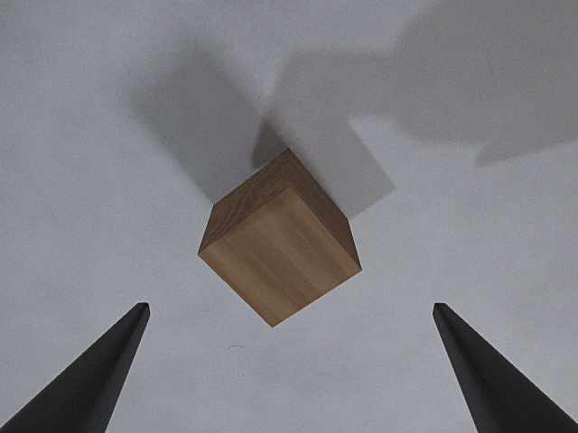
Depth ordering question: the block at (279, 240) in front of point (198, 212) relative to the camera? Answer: Yes.
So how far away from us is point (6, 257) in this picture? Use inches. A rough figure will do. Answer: Roughly 8 in from the viewpoint.
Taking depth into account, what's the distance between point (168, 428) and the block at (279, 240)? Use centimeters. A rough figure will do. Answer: approx 15 cm
